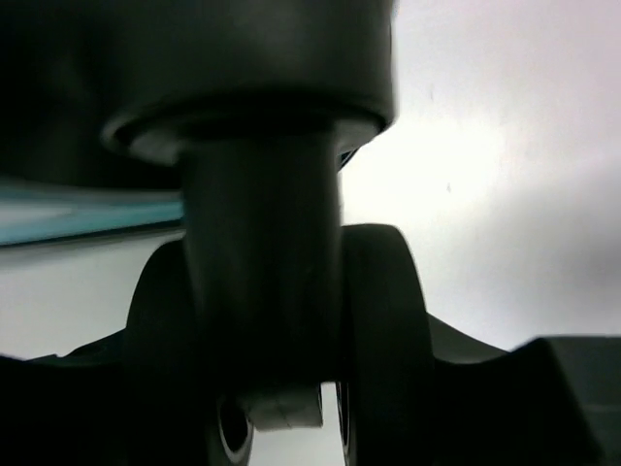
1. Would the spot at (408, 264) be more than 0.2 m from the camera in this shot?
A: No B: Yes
A
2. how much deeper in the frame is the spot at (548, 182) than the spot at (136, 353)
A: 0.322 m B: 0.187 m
B
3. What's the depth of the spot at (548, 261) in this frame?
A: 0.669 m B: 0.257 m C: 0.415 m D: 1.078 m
B
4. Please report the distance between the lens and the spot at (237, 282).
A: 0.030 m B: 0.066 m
B
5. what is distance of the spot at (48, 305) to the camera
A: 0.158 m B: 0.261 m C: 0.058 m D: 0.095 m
B
